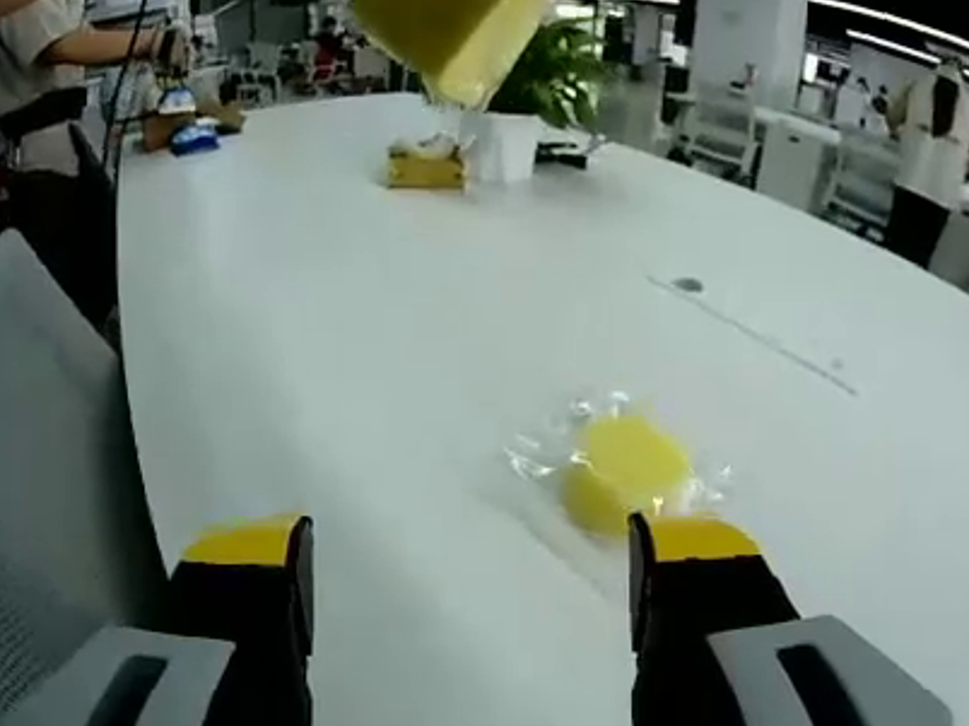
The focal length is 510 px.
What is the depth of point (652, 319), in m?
0.52
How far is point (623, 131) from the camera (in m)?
4.92
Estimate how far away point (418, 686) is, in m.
0.20
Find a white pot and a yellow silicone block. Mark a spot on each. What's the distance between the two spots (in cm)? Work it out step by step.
White pot: at (500, 157), depth ~ 86.2 cm
Yellow silicone block: at (447, 3), depth ~ 19.7 cm
Offset in the image plane ~ 13.1 cm
Depth offset = 86.2 - 19.7 = 66.5 cm
Total distance = sqrt(offset in the image plane**2 + depth offset**2) = sqrt(13.1**2 + 66.5**2) = 67.8 cm
